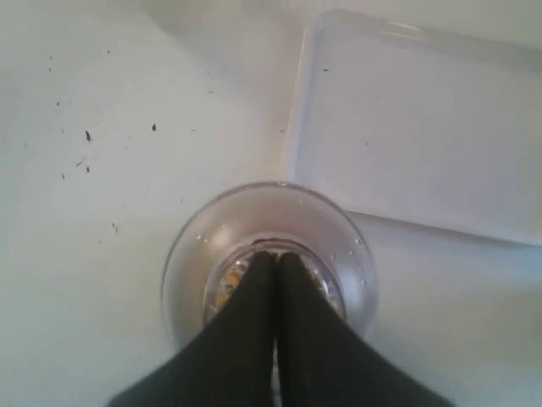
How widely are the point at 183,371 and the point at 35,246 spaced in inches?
11.67

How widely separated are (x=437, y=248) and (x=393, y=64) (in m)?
0.154

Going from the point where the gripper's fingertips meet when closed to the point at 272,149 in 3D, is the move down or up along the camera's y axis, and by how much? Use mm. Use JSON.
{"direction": "up", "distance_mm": 62}

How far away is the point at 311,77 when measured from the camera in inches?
13.66

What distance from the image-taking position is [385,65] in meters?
0.350

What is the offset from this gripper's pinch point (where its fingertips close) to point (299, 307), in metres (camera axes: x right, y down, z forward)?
(0.005, -0.008, -0.033)

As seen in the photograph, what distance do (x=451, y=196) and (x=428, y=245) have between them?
0.043 meters

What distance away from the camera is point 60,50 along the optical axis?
34.8 centimetres

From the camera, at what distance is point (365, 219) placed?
1.064 feet

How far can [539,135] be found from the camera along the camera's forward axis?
0.340 metres

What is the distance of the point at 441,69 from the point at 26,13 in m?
0.351

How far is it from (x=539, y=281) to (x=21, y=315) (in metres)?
0.382

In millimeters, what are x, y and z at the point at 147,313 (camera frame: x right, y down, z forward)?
(-89, 93, 305)

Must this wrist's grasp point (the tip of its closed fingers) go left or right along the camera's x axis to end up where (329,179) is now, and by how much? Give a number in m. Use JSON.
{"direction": "right", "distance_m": 0.045}

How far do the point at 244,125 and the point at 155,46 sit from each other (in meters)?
0.102

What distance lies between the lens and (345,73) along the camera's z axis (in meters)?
0.348

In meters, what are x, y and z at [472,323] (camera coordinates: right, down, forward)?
(0.149, 0.102, 0.310)

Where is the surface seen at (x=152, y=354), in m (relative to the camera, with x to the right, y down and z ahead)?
(-0.084, 0.120, 0.298)

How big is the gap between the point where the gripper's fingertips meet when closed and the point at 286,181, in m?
0.209

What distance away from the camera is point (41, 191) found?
322 mm

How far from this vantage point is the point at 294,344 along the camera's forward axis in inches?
2.91

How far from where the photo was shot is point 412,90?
0.346m
